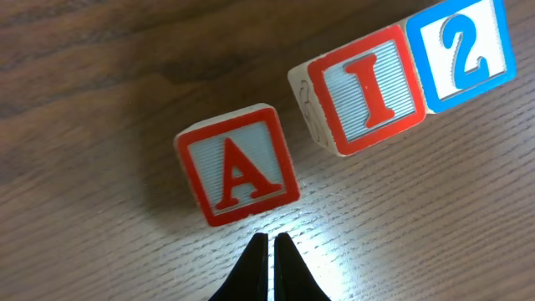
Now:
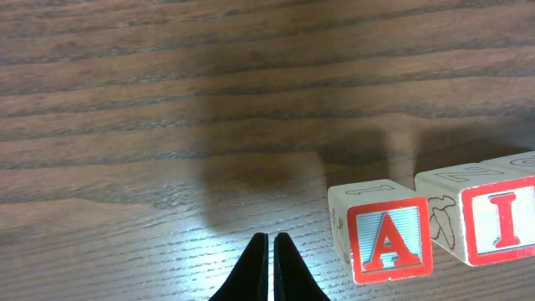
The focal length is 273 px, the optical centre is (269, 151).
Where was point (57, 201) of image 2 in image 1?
out of view
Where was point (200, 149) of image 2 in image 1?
[14, 101]
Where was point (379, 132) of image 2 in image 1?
[230, 29]
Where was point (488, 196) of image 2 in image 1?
[342, 65]
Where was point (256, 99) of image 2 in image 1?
[61, 22]
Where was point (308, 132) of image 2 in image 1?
[141, 50]
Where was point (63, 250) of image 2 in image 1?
out of view
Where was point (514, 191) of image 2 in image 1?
[373, 52]
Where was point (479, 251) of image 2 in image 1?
[348, 136]
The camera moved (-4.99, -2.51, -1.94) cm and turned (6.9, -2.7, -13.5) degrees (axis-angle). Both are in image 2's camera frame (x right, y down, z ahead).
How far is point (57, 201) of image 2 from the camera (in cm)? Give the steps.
Match in image 1: out of view, so can't triangulate
Depth ≈ 12.3 cm
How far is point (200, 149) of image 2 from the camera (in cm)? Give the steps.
Match in image 1: (14, 101)
Lens distortion: small
Corrected for the turn = (14, 101) rotated by (-6.9, 2.7, 13.5) degrees = (57, 83)
Shift in x = 57 − 200 = -143 px
Pixels from centre = 57 − 269 = -212 px
Depth = (focal length × move right − pixels from centre × move ahead) ÷ shift = (273 × (-4.99) − (-212) × (-1.94)) ÷ (-143) = (-1362.27 − 411.28) ÷ (-143) = -1773.55 ÷ (-143) = 12.4 cm
